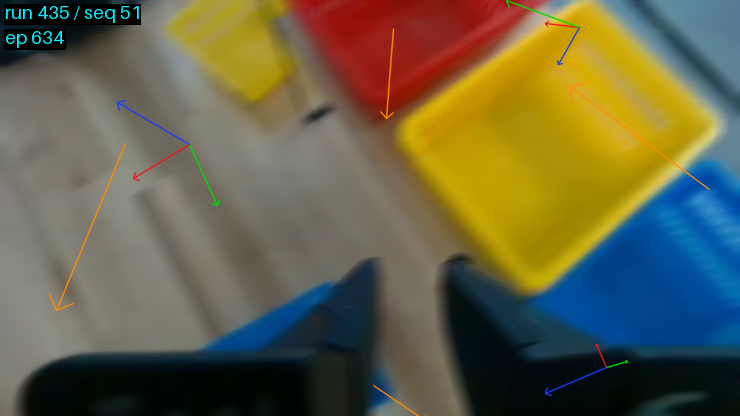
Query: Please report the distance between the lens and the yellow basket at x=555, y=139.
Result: 10 inches
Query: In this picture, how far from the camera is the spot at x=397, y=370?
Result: 15 inches
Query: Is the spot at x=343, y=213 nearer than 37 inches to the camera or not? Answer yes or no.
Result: Yes
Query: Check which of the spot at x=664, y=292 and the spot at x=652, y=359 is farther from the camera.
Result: The spot at x=664, y=292
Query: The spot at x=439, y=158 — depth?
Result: 10 inches
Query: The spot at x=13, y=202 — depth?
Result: 16 inches
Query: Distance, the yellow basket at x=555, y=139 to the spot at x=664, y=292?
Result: 5 inches
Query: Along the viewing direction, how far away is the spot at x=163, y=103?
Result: 17 inches
